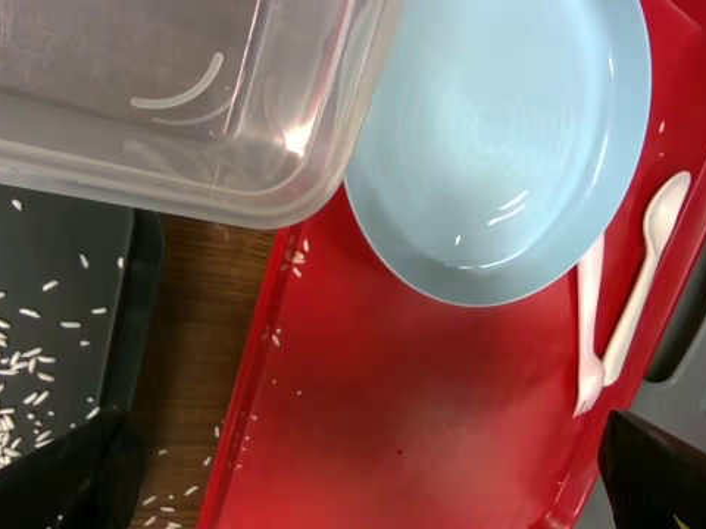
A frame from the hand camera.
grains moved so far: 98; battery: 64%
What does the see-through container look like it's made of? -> Clear plastic
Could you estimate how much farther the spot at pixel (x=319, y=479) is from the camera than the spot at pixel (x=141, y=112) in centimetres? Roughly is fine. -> approximately 9 cm
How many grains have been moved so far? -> 98 grains
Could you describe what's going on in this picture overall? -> A red tray holding a light blue plate and white plastic cutlery sits on a dark wooden surface, next to a clear plastic container and a dark tray scattered with white, rice-like grains. Some grains have also spilled onto the wood and the red tray. Dark gripper fingers show at the lower corners.
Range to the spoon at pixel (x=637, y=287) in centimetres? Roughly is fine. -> approximately 32 cm
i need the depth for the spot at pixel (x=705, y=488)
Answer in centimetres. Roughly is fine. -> approximately 6 cm
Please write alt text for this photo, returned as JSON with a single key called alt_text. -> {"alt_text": "Top-down view of a red tray with a light blue plate and white cutlery, beside a clear container and a dark tray scattered with white grains."}
